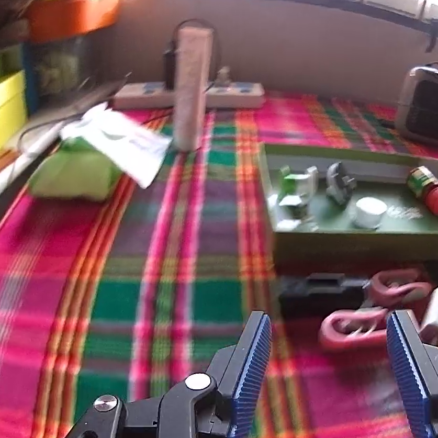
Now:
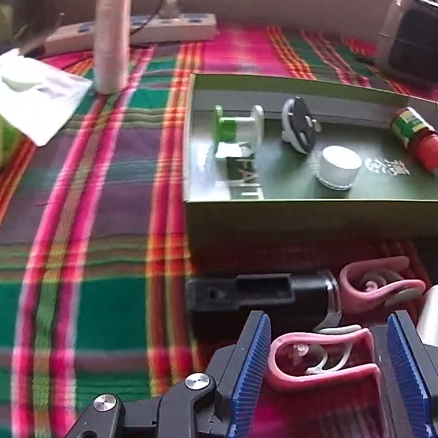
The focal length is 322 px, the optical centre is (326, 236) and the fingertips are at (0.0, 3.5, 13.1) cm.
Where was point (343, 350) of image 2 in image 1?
[372, 322]
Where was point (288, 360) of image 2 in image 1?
[337, 328]
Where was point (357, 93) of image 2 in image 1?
[381, 157]
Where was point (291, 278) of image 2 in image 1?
[341, 279]
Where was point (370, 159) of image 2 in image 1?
[393, 206]
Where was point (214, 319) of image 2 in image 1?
[293, 301]
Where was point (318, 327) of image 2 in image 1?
[359, 307]
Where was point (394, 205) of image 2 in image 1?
[410, 236]
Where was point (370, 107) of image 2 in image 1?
[392, 167]
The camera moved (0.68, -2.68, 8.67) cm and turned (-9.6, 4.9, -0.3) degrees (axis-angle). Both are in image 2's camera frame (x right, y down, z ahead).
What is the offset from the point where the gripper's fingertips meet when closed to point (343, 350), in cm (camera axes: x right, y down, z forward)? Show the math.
Same point in image 1: (372, 322)
Lens distortion: small
Without the rotation = (372, 322) rotated by (9.6, -4.9, 0.3) degrees = (343, 266)
Shift in y = 266 - 350 = -84 px
Pixels from centre = 266 - 236 = 30 px
Depth = (focal length × move down - pixels from centre × move ahead) / shift = (322 × (-2.68) - 30 × 8.67) / (-84) = (-862.96 - 260.1) / (-84) = -1123.06 / (-84) = 13.4 cm
Right of the camera ≈ 0.7 cm
Down from the camera ≈ 4.9 cm
Offset = (right, down, depth) - fingertips = (0.7, 4.9, 13.4) - (0.0, 3.5, 13.1) = (0.7, 1.4, 0.3) cm
If I closed now, would that point be between the fingertips? maybe
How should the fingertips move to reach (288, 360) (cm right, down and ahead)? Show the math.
Same point in image 1: (337, 328)
Lens distortion: small
Without the rotation = (337, 328) rotated by (9.6, -4.9, 0.3) degrees = (309, 272)
Shift in y = 272 - 360 = -88 px
Pixels from centre = 272 - 236 = 36 px
Depth = (focal length × move down - pixels from centre × move ahead) / shift = (322 × (-2.68) - 36 × 8.67) / (-88) = (-862.96 - 312.12) / (-88) = -1175.08 / (-88) = 13.4 cm
Right of the camera ≈ -1.7 cm
Down from the camera ≈ 5.5 cm
Offset = (right, down, depth) - fingertips = (-1.7, 5.5, 13.4) - (0.0, 3.5, 13.1) = (-1.7, 2.0, 0.3) cm
If I closed now, would that point be between the fingertips? no
